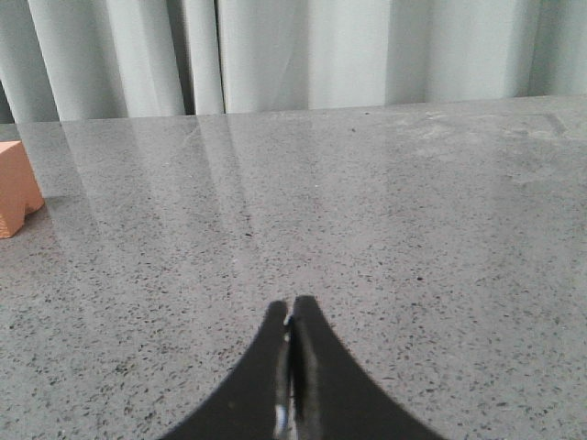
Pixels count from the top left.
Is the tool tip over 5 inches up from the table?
Nope
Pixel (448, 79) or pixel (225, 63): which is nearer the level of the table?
pixel (448, 79)
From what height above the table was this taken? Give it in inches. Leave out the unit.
6.3
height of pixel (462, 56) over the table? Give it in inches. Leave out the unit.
2.3
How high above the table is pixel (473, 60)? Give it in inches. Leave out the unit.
2.1
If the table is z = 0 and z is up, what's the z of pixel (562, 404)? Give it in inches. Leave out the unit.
0.0
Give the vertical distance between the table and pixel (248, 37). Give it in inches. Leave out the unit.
4.0
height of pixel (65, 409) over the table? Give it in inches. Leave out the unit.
0.0
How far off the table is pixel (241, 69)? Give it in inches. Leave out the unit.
2.4
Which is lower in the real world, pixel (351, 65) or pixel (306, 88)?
pixel (306, 88)
